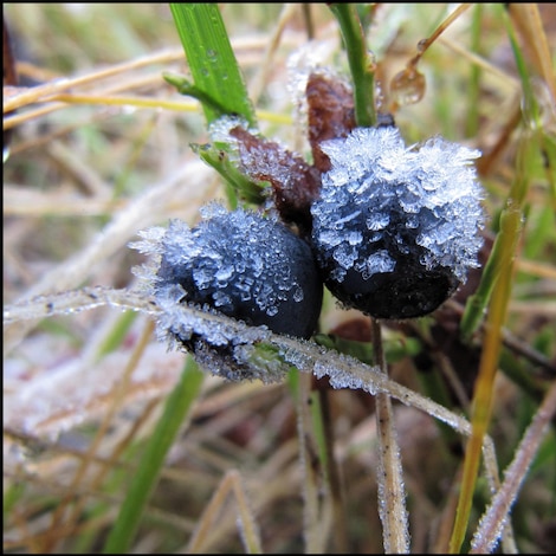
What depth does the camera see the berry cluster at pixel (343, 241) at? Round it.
It's 2 inches away.
